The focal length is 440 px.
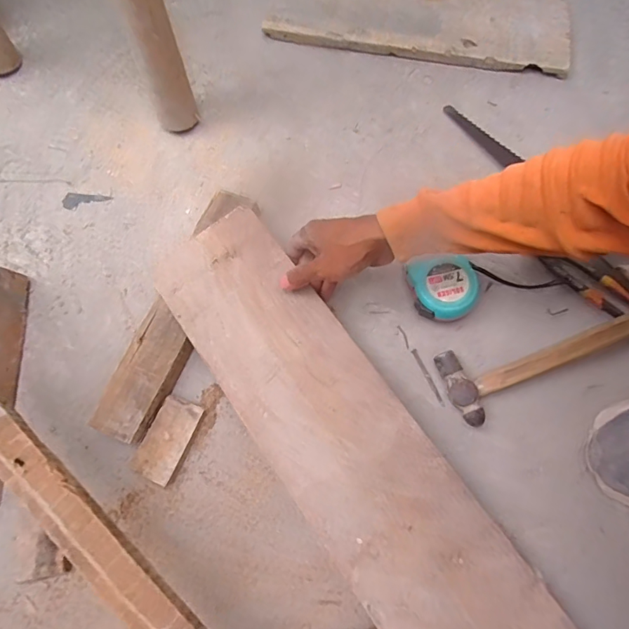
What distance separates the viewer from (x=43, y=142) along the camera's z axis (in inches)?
25.40

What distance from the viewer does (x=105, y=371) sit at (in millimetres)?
553

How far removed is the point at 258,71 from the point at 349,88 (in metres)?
0.140

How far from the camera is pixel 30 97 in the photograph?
0.666 metres

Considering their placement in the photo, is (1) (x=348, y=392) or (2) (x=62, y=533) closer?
(2) (x=62, y=533)

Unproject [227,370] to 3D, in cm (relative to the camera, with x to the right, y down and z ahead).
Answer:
(-9.3, 5.9, 49.1)

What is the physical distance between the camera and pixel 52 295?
0.579 metres

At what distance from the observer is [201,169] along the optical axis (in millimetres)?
614

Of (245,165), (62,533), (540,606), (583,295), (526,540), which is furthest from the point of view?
(245,165)

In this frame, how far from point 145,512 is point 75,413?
0.142 metres

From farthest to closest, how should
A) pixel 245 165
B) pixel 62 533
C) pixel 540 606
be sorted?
pixel 245 165, pixel 540 606, pixel 62 533

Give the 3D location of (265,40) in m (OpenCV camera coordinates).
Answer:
(-0.074, -0.427, 0.668)

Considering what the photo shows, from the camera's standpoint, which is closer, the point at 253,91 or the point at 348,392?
the point at 348,392

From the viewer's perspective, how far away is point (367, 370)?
484 mm

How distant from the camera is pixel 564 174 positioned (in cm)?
34.2

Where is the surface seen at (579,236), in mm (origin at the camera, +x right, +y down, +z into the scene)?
(231, -68, 367)

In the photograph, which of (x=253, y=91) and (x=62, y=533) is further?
(x=253, y=91)

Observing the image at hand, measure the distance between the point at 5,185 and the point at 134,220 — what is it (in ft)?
0.636

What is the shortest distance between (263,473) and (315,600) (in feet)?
0.440

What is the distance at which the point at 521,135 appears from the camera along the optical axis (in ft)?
1.934

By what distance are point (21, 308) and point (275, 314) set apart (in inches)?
12.57

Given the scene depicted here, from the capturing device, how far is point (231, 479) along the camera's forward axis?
50.7 centimetres

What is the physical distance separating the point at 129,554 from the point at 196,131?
51.9 cm
